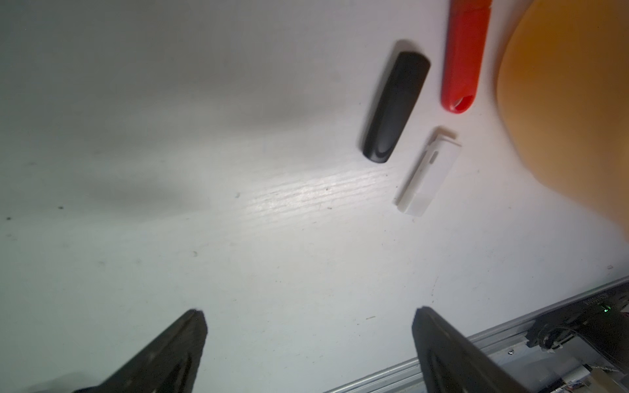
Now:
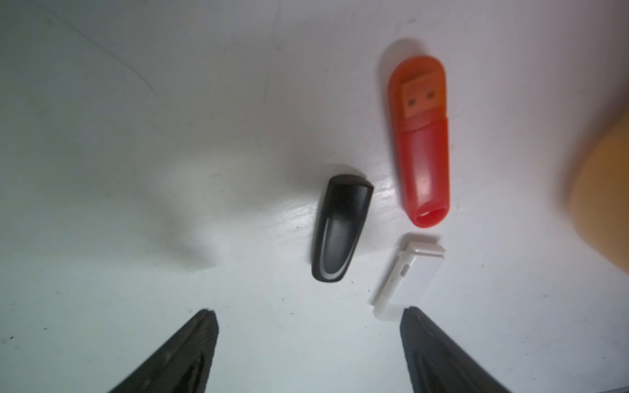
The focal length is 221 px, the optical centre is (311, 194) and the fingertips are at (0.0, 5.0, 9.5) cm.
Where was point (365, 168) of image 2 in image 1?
[425, 46]
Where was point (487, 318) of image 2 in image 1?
[472, 225]
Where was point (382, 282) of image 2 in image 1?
[410, 176]
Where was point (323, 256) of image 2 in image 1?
[381, 130]
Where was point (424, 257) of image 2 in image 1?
[450, 144]
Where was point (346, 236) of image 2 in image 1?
[404, 110]
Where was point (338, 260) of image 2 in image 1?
[391, 137]
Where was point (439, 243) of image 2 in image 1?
[455, 140]
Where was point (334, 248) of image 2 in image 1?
[391, 123]
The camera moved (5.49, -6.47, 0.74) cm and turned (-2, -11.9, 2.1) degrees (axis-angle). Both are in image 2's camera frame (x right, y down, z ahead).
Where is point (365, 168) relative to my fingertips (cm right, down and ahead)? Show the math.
In image 1: (425, 46)
Lens distortion: small
Without the rotation = (425, 46) rotated by (2, 11.9, -2.1) degrees = (488, 6)
Parallax in y = 6 - 168 = -162 px
Pixels from centre = 6 - 194 = -188 px
Depth = (focal length * move down - pixels from centre * move ahead) / parallax = (221 * (-6.47) - (-188) * 0.74) / (-162) = (-1429.87 - (-139.12)) / (-162) = -1290.75 / (-162) = 8.0 cm
Right of the camera = (x - centre x) * depth / focal length = (365 - 311) * 8.0 / 221 = 2.0 cm
Down from the camera = (y - centre y) * depth / focal length = (168 - 194) * 8.0 / 221 = -0.9 cm
From the fingertips = (right, down, depth) - fingertips = (2.0, -0.9, 8.0) - (0.0, 5.0, 9.5) = (2.0, -5.9, -1.5) cm
Between the fingers? no
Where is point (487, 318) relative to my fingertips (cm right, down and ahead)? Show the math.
In image 1: (472, 225)
Lens distortion: small
Without the rotation = (472, 225) rotated by (2, 11.9, -2.1) degrees = (556, 215)
Parallax in y = 215 - 318 = -103 px
Pixels from centre = 215 - 194 = 21 px
Depth = (focal length * move down - pixels from centre * move ahead) / parallax = (221 * (-6.47) - 21 * 0.74) / (-103) = (-1429.87 - 15.54) / (-103) = -1445.41 / (-103) = 14.0 cm
Right of the camera: about 11.1 cm
Down from the camera: about 7.3 cm
From the fingertips = (right, down, depth) - fingertips = (11.1, 7.3, 14.0) - (0.0, 5.0, 9.5) = (11.1, 2.3, 4.5) cm
Between the fingers? no
